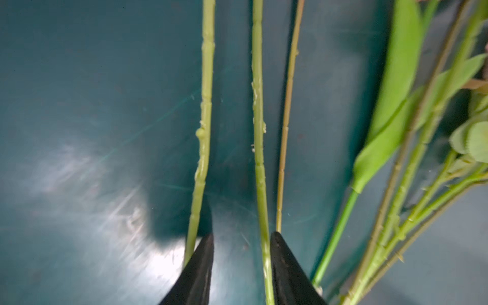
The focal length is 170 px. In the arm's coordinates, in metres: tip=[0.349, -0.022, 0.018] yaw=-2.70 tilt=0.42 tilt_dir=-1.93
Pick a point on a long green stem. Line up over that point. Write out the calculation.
Long green stem: at (260, 126)
Going straight down, the gripper lands at: (237, 234)
Gap right in the picture ≈ 0.012 m
Gap up in the picture ≈ 0.061 m
Picture right, in the arm's axes = (cos(yaw), sin(yaw)) = (cos(-2.70), sin(-2.70)) = (-0.904, -0.427)
Picture up, in the arm's axes = (-sin(yaw), cos(yaw)) = (0.427, -0.904)
Move = gap right × picture right + gap up × picture up = 0.012 × (-0.904, -0.427) + 0.061 × (0.427, -0.904) = (0.015, -0.060) m
Target = tip + move = (0.349, -0.022) + (0.015, -0.060) = (0.364, -0.082) m
Distance to move = √(0.015² + (-0.060)²) = 0.062 m
Already lined up (within 0.02 m)? 0.062 ≥ 0.02, so no
